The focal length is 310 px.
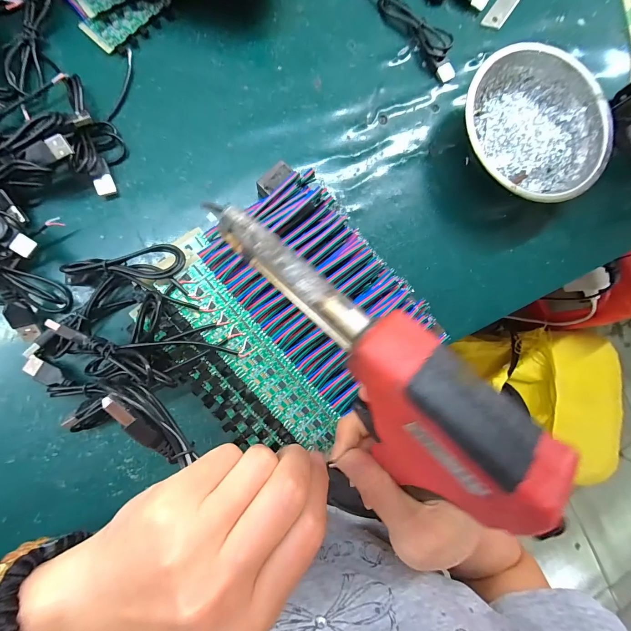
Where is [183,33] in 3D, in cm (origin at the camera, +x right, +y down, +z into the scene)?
(-10.9, -23.4, 25.7)

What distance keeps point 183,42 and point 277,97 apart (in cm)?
8.7

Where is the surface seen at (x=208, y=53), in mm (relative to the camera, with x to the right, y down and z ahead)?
(-89, -219, 259)

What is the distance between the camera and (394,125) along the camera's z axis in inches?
10.87

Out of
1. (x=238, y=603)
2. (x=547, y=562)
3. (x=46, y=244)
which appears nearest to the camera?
(x=238, y=603)

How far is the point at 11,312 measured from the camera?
0.216m

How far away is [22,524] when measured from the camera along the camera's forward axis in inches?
9.29

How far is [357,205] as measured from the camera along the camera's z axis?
268 mm

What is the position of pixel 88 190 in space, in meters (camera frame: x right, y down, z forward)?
(-0.175, -0.097, 0.239)

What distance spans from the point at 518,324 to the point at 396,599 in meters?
0.899

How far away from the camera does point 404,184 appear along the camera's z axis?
27.6 centimetres

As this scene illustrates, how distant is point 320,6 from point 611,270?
437 mm

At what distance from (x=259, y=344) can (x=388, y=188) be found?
17.8 centimetres

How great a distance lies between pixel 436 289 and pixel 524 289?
0.282ft

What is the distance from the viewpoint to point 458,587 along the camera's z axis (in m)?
0.259

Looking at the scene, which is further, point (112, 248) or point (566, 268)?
point (566, 268)

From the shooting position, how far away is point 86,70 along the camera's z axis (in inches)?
9.66

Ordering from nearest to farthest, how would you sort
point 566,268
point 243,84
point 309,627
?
point 309,627, point 243,84, point 566,268

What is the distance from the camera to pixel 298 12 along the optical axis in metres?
0.272

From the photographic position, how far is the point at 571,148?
28.1cm

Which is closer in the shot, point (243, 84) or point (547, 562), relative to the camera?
point (243, 84)

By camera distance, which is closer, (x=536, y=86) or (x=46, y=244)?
(x=46, y=244)

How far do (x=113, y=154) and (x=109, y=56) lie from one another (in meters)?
0.083
